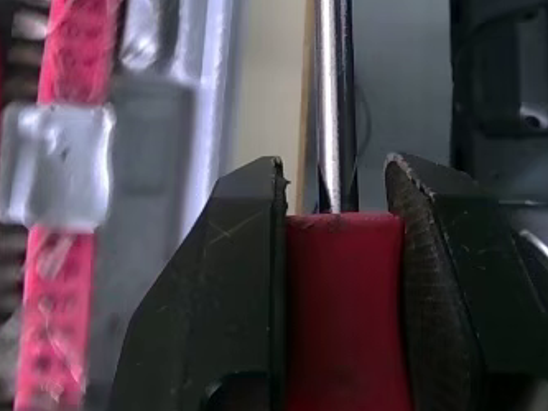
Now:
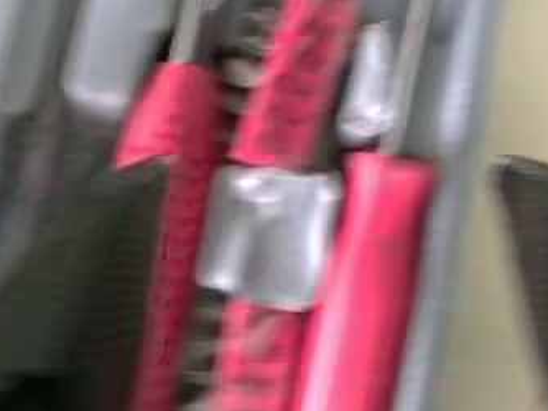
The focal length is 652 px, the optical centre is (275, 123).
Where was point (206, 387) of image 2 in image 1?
[11, 311]
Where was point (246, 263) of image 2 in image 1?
[36, 195]
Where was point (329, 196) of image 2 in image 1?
[111, 124]
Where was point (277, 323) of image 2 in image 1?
[71, 244]
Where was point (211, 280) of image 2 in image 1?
[6, 214]
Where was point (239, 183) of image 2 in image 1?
[28, 121]
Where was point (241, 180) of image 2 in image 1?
[29, 118]
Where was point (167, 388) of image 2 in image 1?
out of view
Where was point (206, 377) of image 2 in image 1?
[11, 301]
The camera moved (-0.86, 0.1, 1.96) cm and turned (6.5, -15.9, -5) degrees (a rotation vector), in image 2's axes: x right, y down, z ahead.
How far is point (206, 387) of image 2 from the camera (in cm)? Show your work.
Match in image 1: (11, 311)
Lens distortion: small
Without the rotation = (11, 311) rotated by (-6.5, 15.9, 5) degrees = (181, 362)
Shift in x = 181 - 206 = -25 px
Pixels from centre = 181 - 275 = -94 px
Depth = (focal length × move right - pixels from centre × move ahead) / shift = (652 × (-0.86) - (-94) × 1.96) / (-25) = (-560.72 - (-184.24)) / (-25) = -376.48 / (-25) = 15.1 cm
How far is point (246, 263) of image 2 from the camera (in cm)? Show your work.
Match in image 1: (36, 195)
Lens distortion: small
Without the rotation = (36, 195) rotated by (-6.5, 15.9, 5) degrees = (216, 252)
Shift in x = 216 - 246 = -30 px
Pixels from centre = 216 - 275 = -59 px
Depth = (focal length × move right - pixels from centre × move ahead) / shift = (652 × (-0.86) - (-59) × 1.96) / (-30) = (-560.72 - (-115.64)) / (-30) = -445.08 / (-30) = 14.8 cm
